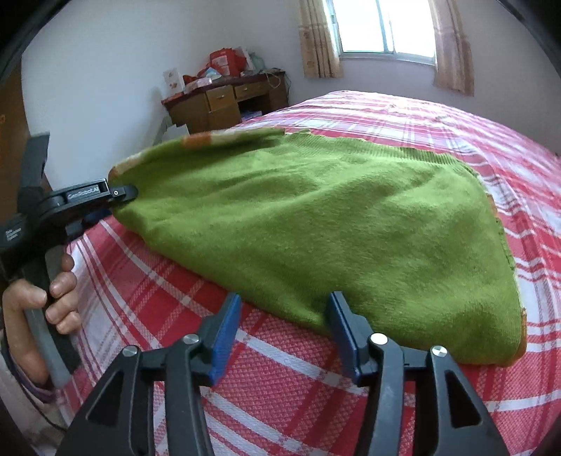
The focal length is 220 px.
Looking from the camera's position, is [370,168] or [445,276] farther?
[370,168]

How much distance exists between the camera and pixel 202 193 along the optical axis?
197mm

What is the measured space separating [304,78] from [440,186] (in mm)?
2236

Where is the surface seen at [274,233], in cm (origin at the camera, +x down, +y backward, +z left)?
(-0.5, -14.2, 0.5)

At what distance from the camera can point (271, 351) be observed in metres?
0.105

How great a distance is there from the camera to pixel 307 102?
2.332 feet

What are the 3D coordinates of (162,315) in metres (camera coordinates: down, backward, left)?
(0.052, -0.129, 0.084)

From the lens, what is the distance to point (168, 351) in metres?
0.064

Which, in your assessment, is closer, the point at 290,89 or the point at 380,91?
the point at 380,91

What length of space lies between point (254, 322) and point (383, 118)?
526mm

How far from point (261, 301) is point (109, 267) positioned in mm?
181

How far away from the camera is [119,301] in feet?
0.467

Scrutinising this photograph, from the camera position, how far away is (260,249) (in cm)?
13.7

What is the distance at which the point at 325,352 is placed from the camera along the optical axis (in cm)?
10.0

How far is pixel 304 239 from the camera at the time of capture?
0.137 m

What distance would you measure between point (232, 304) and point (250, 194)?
0.347 ft

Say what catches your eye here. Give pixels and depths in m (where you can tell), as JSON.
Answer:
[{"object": "red-and-white plaid cover", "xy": [420, 116], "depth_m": 0.447}, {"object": "curtained window", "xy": [385, 28]}, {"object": "red plaid bed", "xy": [280, 396], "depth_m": 0.086}, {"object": "wooden desk", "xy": [224, 105], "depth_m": 1.353}]

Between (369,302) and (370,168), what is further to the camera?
(370,168)
